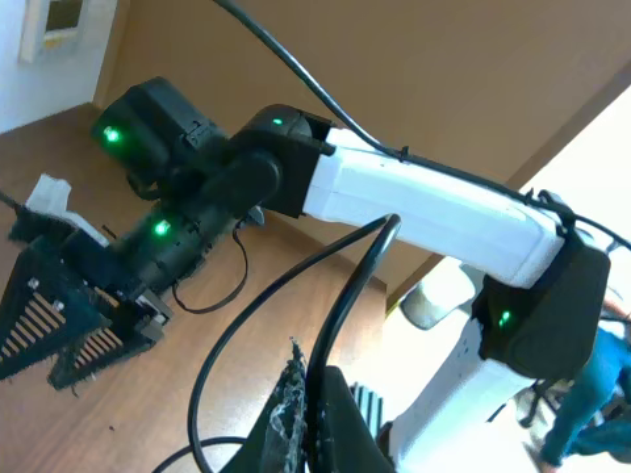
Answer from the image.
Need the closer of point (96,392) and point (452,239) to the camera.
Point (452,239).

What's the z-distance of point (347,154) from the camera in inches?
11.6 inches.

What is the distance between the camera and point (334,375) in inches?
3.4 inches.

How much further from the lens than point (167,116) is point (414,262) in inches?
26.2 inches.

